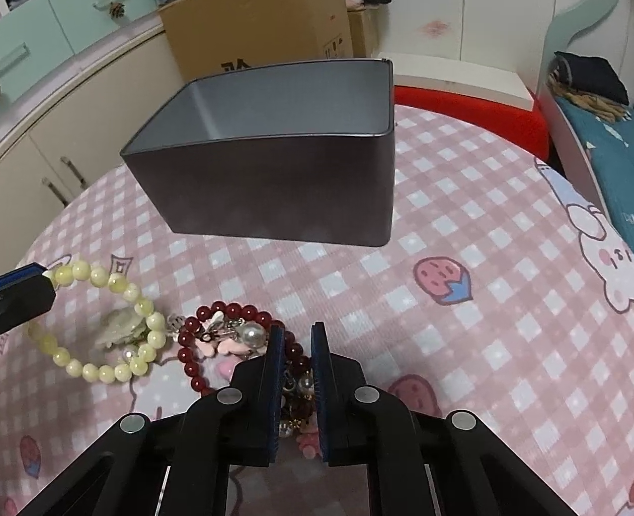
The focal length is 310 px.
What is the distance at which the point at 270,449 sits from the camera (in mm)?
64

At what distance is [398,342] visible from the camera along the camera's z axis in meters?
0.134

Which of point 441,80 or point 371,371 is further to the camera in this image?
point 441,80

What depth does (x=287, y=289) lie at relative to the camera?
6.20 inches

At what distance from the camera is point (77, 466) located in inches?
1.67

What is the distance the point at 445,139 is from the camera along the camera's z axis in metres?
0.213

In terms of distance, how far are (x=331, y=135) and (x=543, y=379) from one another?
0.473 feet

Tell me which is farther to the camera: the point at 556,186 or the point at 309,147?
the point at 556,186

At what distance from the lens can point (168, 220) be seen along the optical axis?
0.607 ft

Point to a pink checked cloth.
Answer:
[500, 279]

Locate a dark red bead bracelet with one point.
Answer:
(218, 329)

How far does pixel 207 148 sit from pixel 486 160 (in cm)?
18.6

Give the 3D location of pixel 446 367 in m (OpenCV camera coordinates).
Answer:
(0.058, 0.048, 0.123)

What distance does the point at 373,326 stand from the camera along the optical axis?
14.0 cm

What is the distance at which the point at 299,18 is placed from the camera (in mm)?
563

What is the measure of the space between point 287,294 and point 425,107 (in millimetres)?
1100

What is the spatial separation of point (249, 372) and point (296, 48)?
2.539 ft

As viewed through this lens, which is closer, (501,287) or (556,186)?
(501,287)

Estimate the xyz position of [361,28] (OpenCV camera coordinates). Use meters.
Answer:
(0.169, -0.792, 0.859)
